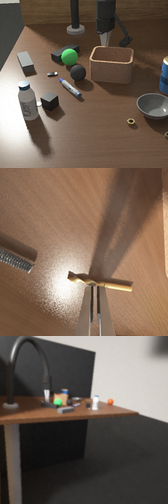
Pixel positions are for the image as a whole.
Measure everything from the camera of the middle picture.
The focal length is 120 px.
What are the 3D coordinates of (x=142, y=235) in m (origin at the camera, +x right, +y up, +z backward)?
(0.040, 0.011, -0.077)

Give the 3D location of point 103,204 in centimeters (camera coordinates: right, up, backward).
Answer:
(1.2, 2.8, -6.9)

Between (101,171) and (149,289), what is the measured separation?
10.0 centimetres

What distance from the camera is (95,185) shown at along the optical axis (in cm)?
6.4

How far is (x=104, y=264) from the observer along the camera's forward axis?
0.297 ft

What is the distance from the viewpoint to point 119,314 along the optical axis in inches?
4.85

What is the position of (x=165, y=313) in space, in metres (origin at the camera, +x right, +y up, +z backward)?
(0.089, -0.067, -0.120)

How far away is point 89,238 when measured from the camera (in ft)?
0.263

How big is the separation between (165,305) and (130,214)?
0.105 meters

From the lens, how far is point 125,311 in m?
0.120

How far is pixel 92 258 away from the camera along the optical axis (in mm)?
88

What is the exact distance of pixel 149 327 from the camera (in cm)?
13.5

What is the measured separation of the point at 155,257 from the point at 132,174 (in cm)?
6.0

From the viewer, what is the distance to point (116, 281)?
99 mm

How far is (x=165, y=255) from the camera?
83 mm

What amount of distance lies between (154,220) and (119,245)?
2.7 centimetres
